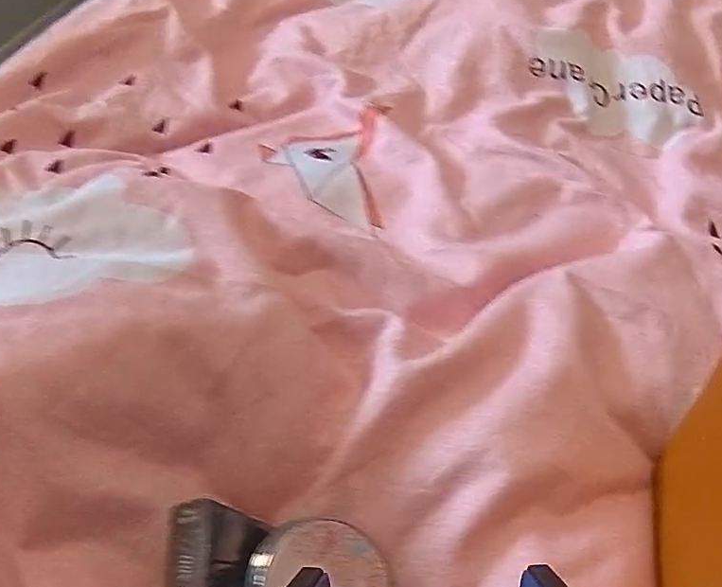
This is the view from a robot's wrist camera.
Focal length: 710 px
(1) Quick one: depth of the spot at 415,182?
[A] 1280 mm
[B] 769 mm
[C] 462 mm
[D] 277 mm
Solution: [C] 462 mm
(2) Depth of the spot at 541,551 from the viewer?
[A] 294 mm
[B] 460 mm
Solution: [A] 294 mm
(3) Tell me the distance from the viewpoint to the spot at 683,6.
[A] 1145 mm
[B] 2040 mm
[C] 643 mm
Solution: [C] 643 mm
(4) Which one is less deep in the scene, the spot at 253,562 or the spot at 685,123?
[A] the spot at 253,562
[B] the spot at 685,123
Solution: [A] the spot at 253,562
